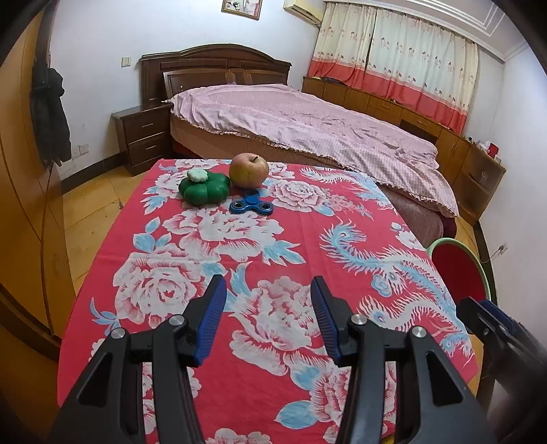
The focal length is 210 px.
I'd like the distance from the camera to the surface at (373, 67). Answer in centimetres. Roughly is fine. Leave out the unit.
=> 229
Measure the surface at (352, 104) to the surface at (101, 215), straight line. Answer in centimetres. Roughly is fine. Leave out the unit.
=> 331
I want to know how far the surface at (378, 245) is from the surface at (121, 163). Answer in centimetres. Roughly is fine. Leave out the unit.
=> 205
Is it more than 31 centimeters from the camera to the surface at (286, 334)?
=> no
